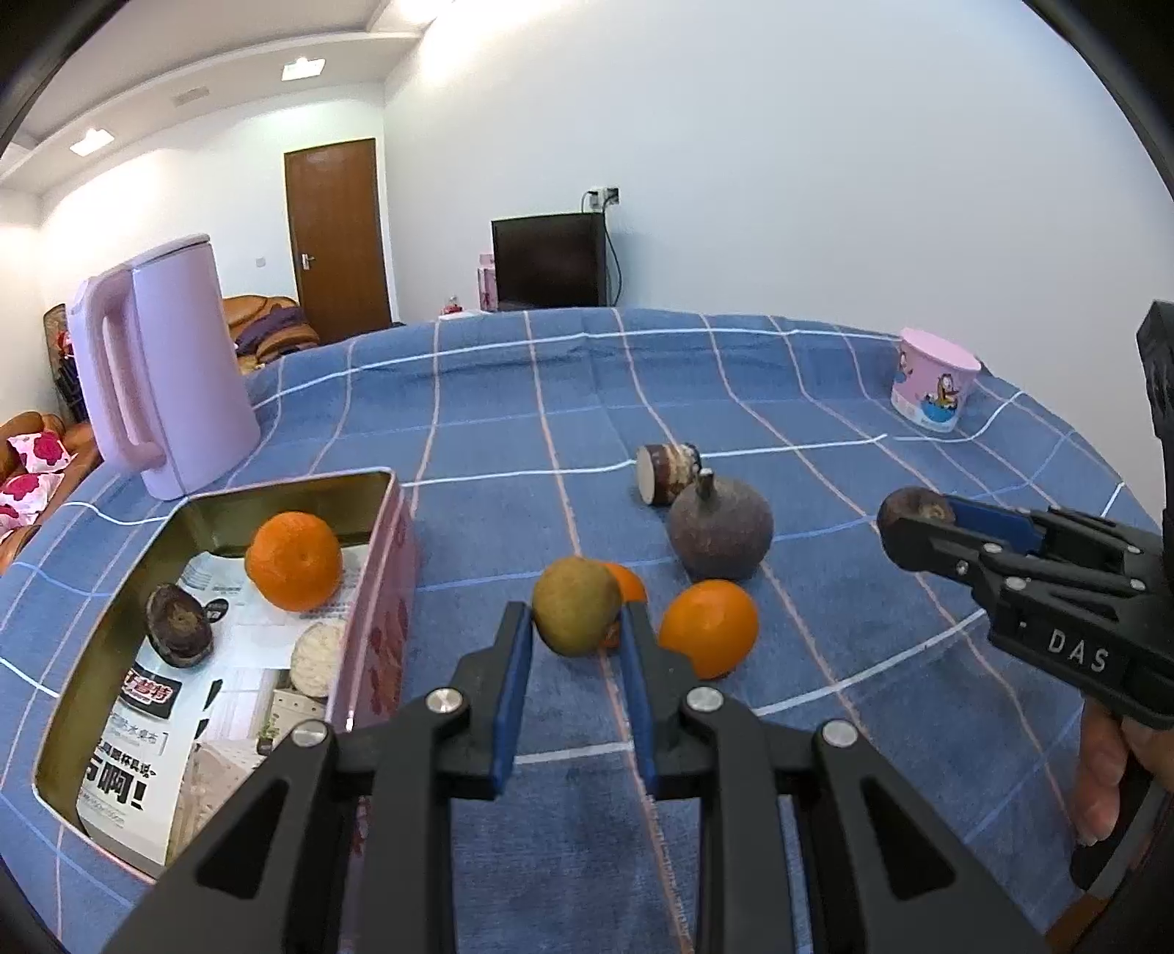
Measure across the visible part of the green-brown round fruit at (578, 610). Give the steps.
Physical size ≈ 2.7 cm
Endpoints: (566, 558), (588, 654)
Apparent size = √((588 − 566)² + (654 − 558)²) = 98 px
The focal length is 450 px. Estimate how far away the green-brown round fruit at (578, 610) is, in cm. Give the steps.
Distance = focal length × physical size / apparent size = 450 × 2.7 / 98 = 12.4 cm
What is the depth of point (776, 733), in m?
0.070
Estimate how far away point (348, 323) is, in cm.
359.2
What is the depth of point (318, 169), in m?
2.659
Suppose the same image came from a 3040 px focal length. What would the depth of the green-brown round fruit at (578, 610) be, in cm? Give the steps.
Distance = focal length × physical size / apparent size = 3040 × 2.7 / 98 = 83.8 cm
